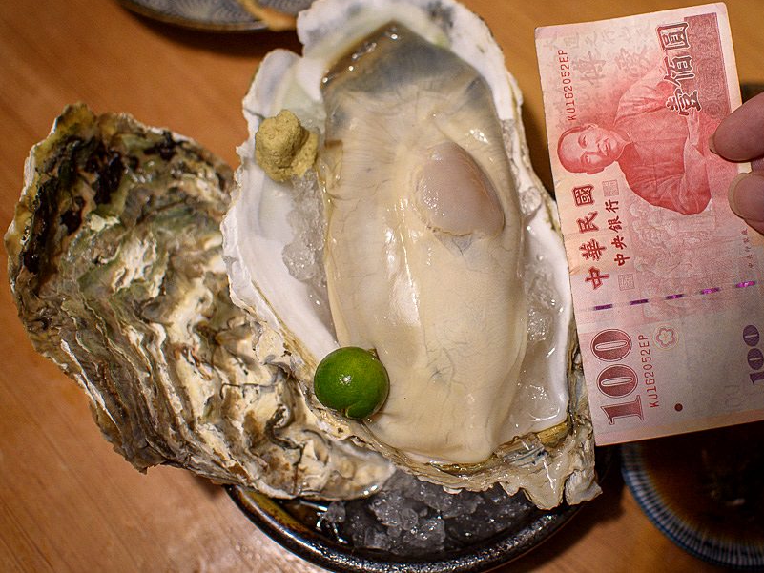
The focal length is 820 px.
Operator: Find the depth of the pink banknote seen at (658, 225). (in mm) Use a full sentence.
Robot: The distance from the camera to the pink banknote seen at (658, 225) is 288 mm.
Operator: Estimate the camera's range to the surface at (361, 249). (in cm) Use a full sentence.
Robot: The z-distance from the camera to the surface at (361, 249) is 30.1 cm.
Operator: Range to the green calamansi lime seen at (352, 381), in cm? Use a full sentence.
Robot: In camera coordinates, the green calamansi lime seen at (352, 381) has a depth of 27.5 cm.
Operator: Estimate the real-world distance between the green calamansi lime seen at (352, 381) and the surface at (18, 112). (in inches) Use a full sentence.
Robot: The green calamansi lime seen at (352, 381) and the surface at (18, 112) are 8.9 in apart.
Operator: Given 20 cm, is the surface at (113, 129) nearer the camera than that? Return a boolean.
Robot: False
